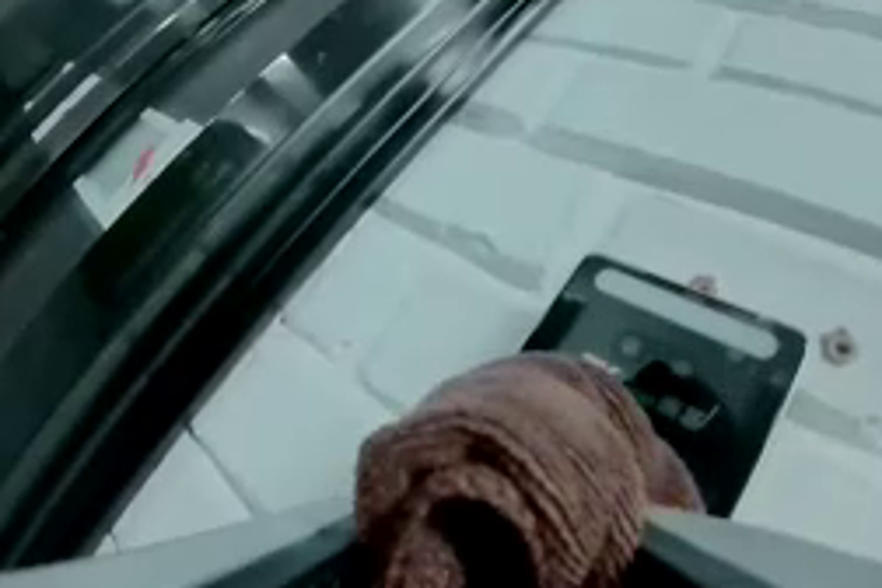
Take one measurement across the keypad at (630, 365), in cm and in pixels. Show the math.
True size ≈ 6.9 cm
Edge pixels: (541, 325), (771, 429)
Apparent size = sqrt((771 - 541)^2 + (429 - 325)^2) = 252 px
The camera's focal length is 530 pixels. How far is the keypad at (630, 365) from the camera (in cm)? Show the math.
Distance = focal length * true size / apparent size = 530 * 6.9 / 252 = 14.5 cm
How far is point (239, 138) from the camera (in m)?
0.237
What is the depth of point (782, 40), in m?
0.232
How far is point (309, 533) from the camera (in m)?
0.076
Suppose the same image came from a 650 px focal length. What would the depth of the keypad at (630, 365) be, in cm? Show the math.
Distance = focal length * true size / apparent size = 650 * 6.9 / 252 = 17.8 cm
